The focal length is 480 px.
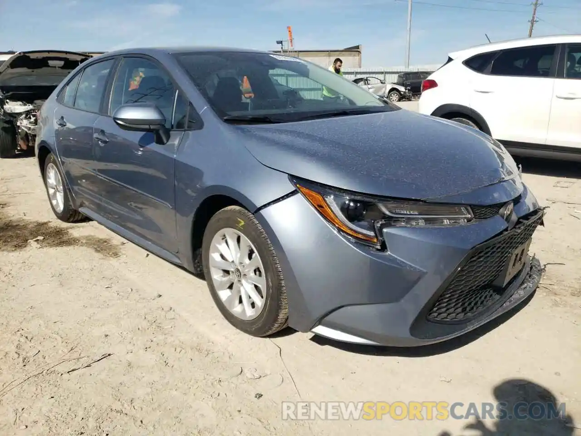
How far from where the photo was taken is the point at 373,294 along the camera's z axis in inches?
79.6

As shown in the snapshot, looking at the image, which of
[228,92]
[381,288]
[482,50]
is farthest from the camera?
[482,50]

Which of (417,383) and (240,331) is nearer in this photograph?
(417,383)

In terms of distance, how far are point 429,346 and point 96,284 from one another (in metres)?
2.25

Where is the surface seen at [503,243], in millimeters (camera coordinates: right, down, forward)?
(983, 118, 2191)

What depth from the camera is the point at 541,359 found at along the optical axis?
2342 mm

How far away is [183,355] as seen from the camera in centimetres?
246

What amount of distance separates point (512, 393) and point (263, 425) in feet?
3.64

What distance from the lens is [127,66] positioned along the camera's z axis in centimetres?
346

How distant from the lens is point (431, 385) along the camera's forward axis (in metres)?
2.19

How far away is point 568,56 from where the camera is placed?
5555mm

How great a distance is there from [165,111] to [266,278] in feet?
4.30

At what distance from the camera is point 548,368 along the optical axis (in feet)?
7.48

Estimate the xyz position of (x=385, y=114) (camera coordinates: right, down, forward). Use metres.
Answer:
(0.62, -0.68, 3.14)

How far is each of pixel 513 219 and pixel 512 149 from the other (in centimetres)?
410

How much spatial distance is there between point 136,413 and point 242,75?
2.08 metres

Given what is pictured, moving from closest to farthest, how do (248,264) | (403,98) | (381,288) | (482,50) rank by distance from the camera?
(381,288) → (248,264) → (482,50) → (403,98)

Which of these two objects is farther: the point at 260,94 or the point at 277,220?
the point at 260,94

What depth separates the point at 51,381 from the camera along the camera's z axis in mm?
2279

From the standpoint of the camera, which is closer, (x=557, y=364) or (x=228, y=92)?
(x=557, y=364)

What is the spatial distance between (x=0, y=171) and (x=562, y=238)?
7.69 meters

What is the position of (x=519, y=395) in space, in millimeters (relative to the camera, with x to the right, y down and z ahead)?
(1013, 788, 2105)

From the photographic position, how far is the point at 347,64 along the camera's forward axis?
4066 cm
